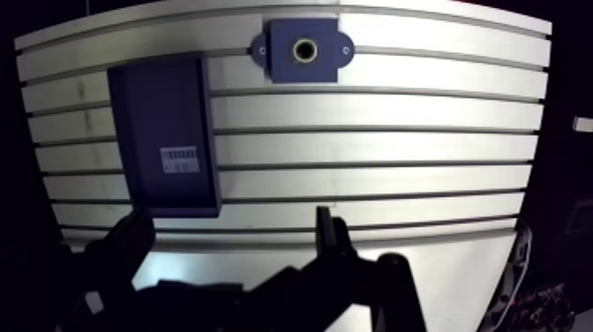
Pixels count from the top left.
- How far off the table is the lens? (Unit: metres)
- approximately 0.408 m
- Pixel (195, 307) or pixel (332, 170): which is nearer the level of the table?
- pixel (332, 170)
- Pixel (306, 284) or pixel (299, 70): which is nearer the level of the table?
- pixel (299, 70)
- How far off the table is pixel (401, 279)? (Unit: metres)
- approximately 0.326 m
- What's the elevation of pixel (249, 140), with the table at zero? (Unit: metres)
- approximately 0.000 m
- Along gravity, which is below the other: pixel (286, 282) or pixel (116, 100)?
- pixel (116, 100)
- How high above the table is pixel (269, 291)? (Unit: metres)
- approximately 0.335 m
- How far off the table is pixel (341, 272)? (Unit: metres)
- approximately 0.319 m
